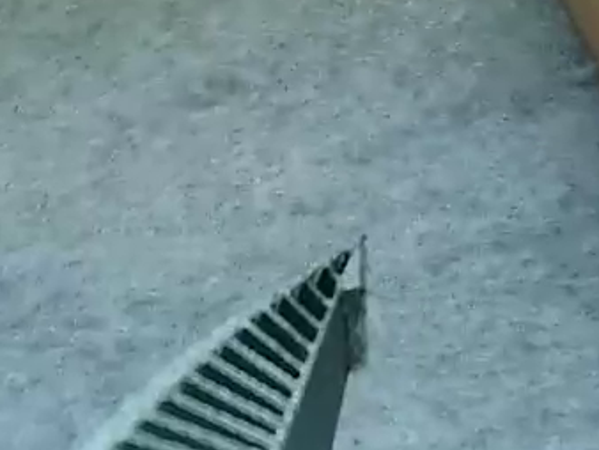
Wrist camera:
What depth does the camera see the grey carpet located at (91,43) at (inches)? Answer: 13.5 inches.
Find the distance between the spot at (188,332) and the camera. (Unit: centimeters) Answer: 26.0 centimeters.
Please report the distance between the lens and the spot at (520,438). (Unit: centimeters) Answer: 21.8 centimeters.
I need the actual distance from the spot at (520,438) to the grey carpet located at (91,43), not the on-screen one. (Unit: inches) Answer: 9.2 inches.
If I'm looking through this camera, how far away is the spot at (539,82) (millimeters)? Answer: 278 millimeters.
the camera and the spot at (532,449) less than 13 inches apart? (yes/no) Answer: Yes.
